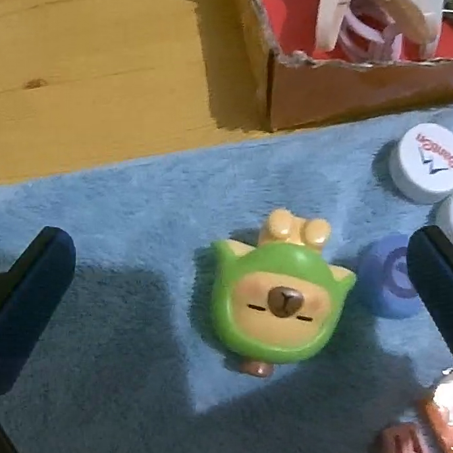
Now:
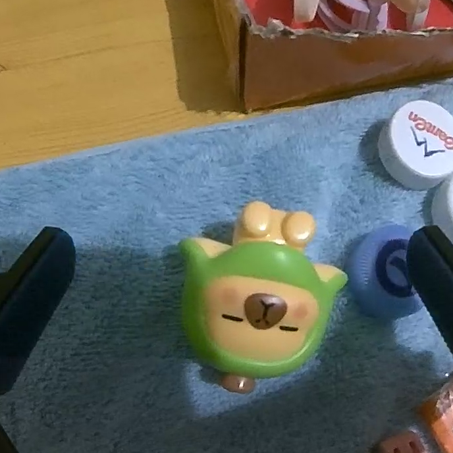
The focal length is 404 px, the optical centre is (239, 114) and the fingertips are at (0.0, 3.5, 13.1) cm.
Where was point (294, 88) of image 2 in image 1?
[315, 110]
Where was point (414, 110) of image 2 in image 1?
[422, 132]
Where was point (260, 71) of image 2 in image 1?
[285, 96]
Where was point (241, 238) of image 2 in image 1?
[265, 240]
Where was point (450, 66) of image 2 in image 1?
out of view
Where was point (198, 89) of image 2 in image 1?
[228, 109]
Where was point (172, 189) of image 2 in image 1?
[203, 198]
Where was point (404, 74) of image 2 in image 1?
[416, 98]
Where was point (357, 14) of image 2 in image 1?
[373, 44]
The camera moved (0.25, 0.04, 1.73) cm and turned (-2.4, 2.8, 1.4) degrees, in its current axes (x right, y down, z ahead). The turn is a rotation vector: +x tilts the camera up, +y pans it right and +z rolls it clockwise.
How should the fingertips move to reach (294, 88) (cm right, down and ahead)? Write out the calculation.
Same point in image 1: (315, 110)
Lens distortion: small
With the camera's turn undone = (315, 110) rotated by (2.4, -2.8, -1.4) degrees = (294, 92)
Disparity in y = 92 - 88 = 4 px, too small to triangulate
Depth: about 14.7 cm
Right of the camera = (x - centre x) * depth / focal length = (294 - 239) * 14.7 / 404 = 2.0 cm
Down from the camera = (y - centre y) * depth / focal length = (88 - 114) * 14.7 / 404 = -0.9 cm
Offset = (right, down, depth) - fingertips = (2.0, -0.9, 14.7) - (0.0, 3.5, 13.1) = (2.0, -4.4, 1.6) cm
Between the fingers? no
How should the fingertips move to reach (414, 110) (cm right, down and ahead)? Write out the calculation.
Same point in image 1: (422, 132)
Lens distortion: too large to triangulate
Depth: about 13.7 cm
Right of the camera: about 6.3 cm
Down from the camera: about -0.1 cm
Offset = (right, down, depth) - fingertips = (6.3, -0.1, 13.7) - (0.0, 3.5, 13.1) = (6.3, -3.6, 0.6) cm
Between the fingers? no
